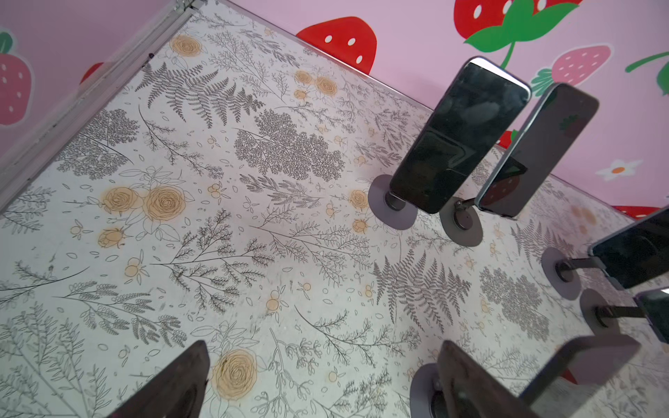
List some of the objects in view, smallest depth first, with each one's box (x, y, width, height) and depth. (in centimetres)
black smartphone: [519, 334, 121, 84], 14.5 cm
black smartphone: [390, 57, 141, 157], 23.2 cm
black smartphone: [475, 84, 124, 133], 26.4 cm
black phone stand: [368, 175, 50, 55], 34.9 cm
black phone stand: [439, 197, 44, 50], 37.4 cm
black phone stand: [541, 247, 62, 53], 40.2 cm

